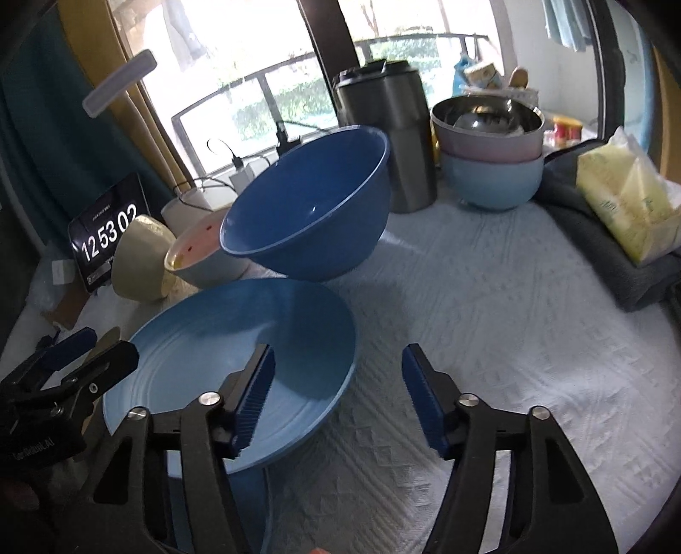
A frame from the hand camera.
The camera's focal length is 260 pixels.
As far as I can tell, the spot at (363, 351) is 177 millimeters from the camera.
Looking through the camera, the spot at (454, 431) is about 65 millimeters away.
The camera is separated from the spot at (358, 197) by 144 millimeters.
From where the picture was taken, the spot at (551, 191) is about 194 millimeters away.
Checking the spot at (349, 419) against the spot at (350, 468), the one with less depth is the spot at (350, 468).
